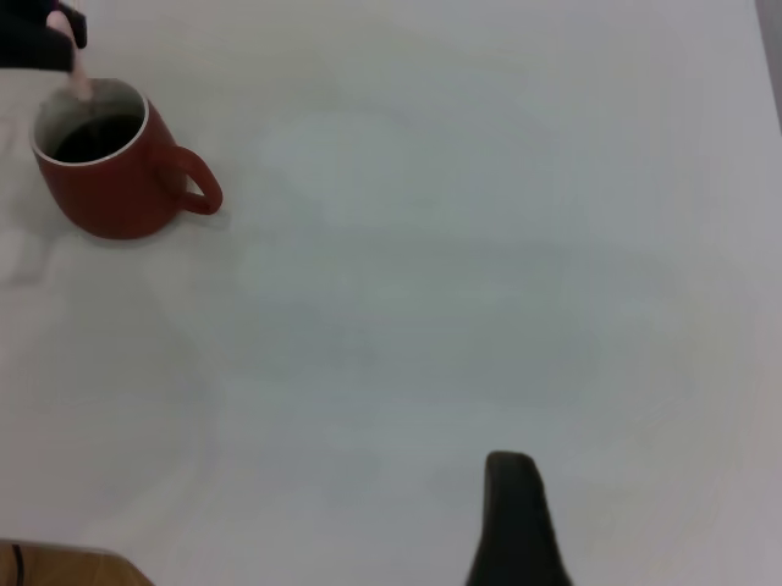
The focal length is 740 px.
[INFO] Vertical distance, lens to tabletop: 0.48 m
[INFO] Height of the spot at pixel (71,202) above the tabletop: 0.05 m
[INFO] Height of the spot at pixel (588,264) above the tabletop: 0.00 m
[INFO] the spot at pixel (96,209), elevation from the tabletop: 0.04 m
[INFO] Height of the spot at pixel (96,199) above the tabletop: 0.06 m
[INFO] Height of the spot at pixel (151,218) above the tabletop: 0.02 m
